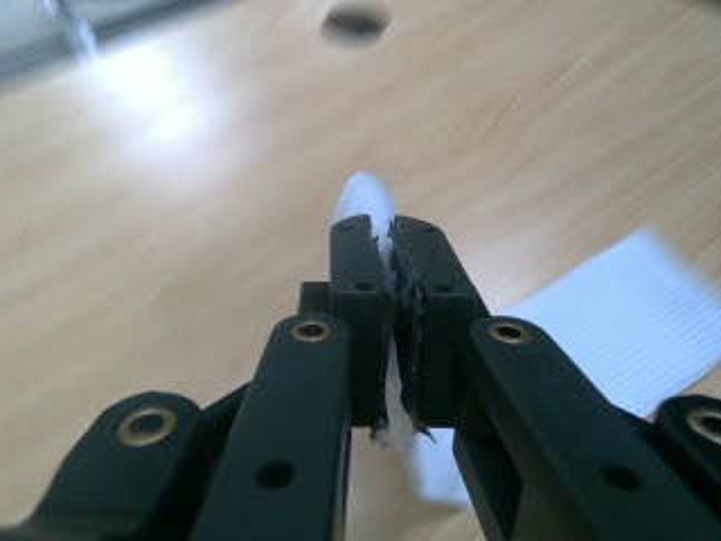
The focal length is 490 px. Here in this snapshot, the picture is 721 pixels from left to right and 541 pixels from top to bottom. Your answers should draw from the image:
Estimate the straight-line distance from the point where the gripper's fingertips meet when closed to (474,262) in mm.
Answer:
154

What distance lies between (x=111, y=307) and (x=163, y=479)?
0.682 ft

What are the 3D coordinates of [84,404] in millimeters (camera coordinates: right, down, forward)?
(-120, 59, 209)

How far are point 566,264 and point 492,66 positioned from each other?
6.67 inches

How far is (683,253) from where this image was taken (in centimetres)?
26.4

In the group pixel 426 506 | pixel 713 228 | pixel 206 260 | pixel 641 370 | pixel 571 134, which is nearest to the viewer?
pixel 426 506

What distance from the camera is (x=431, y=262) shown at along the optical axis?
9.6cm

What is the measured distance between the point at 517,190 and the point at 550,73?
119 millimetres

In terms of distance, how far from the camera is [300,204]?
27.4cm

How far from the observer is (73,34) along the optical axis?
133.6 centimetres

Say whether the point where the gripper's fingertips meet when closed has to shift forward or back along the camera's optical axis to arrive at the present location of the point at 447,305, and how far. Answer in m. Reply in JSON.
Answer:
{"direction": "back", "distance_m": 0.027}

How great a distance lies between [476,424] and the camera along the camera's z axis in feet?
0.265

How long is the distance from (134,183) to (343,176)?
121 millimetres

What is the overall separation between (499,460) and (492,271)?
0.185 meters

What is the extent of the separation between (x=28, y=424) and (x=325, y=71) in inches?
10.75

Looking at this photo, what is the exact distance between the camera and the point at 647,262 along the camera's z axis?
10.20 inches

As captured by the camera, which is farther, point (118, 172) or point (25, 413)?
point (118, 172)

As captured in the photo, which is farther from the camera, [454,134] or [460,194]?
[454,134]

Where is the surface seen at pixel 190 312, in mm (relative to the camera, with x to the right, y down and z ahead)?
(-83, 20, 235)

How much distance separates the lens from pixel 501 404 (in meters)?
0.066

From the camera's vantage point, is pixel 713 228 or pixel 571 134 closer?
pixel 713 228

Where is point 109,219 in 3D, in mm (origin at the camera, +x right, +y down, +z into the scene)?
(-138, -28, 264)

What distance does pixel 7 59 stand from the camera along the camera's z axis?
4.292 ft

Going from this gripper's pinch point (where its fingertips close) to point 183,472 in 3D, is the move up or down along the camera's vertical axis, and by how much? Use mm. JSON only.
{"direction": "down", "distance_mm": 22}

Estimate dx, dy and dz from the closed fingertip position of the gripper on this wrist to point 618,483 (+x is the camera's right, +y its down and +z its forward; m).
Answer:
(0.021, 0.021, -0.058)

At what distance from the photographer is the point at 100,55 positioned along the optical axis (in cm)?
34.4

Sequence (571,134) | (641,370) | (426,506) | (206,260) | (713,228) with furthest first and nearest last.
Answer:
(571,134), (713,228), (206,260), (641,370), (426,506)
